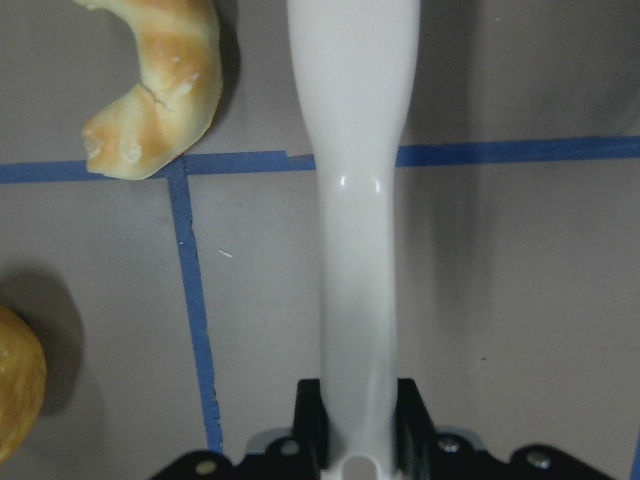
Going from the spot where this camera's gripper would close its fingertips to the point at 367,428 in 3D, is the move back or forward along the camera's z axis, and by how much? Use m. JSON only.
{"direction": "back", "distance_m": 0.031}

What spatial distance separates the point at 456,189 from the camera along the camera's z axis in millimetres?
218

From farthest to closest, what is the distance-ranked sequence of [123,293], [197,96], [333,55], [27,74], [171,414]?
[171,414] > [123,293] > [27,74] > [197,96] > [333,55]

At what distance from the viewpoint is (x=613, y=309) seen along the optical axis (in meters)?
0.23

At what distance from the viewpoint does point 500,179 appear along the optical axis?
215mm

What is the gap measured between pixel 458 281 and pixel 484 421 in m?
0.09

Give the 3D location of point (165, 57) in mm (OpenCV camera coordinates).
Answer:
(-63, -74, 186)

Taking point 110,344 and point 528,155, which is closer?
point 528,155

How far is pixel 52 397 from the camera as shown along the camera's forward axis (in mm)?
273

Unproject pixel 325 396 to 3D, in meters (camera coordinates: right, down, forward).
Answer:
(0.001, 0.044, 0.132)

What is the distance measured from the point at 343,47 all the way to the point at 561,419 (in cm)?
23.6

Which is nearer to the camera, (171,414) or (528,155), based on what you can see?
(528,155)

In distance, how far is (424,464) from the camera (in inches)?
4.47

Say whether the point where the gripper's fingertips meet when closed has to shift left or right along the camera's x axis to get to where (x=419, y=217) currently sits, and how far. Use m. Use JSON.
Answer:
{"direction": "right", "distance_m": 0.035}

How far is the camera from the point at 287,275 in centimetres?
23.8

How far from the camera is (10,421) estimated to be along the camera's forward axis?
0.23 m

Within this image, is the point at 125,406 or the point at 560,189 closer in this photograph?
the point at 560,189

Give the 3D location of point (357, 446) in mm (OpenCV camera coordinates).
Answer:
(10, 57, 129)

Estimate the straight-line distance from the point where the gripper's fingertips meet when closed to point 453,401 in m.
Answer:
0.12

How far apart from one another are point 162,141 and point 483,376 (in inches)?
7.86

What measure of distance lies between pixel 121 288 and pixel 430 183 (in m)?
0.17

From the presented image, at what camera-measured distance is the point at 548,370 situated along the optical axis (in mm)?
245

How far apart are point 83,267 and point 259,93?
0.13 meters

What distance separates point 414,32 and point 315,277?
138 mm

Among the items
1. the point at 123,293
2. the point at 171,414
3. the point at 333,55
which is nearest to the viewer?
the point at 333,55

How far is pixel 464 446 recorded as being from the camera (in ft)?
0.37

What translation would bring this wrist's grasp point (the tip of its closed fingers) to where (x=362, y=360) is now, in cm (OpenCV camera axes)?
(-0.1, -2.5, -3.2)
